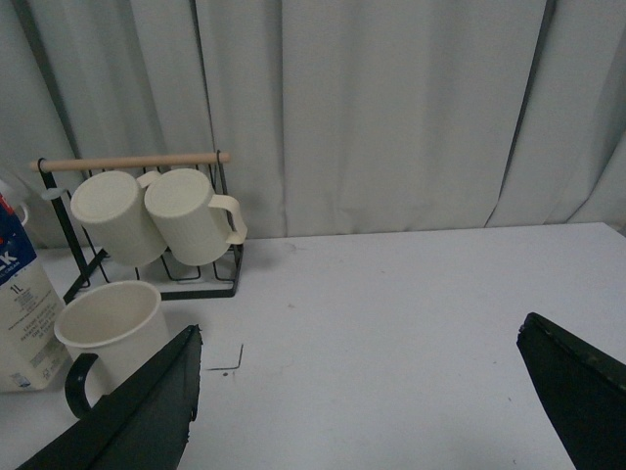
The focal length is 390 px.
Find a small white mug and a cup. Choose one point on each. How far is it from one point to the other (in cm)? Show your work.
Small white mug: pixel (115, 322), depth ≈ 41.7 cm
Cup: pixel (183, 205), depth ≈ 42.3 cm
Difference across the image ≈ 14.6 cm
Depth difference = 42.3 - 41.7 = 0.6 cm
Straight-line distance = √(difference across the image² + depth difference²) = √(14.6² + 0.6²) = 14.6 cm
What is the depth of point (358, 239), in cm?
65.4
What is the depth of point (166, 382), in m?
0.079
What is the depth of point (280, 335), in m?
0.463
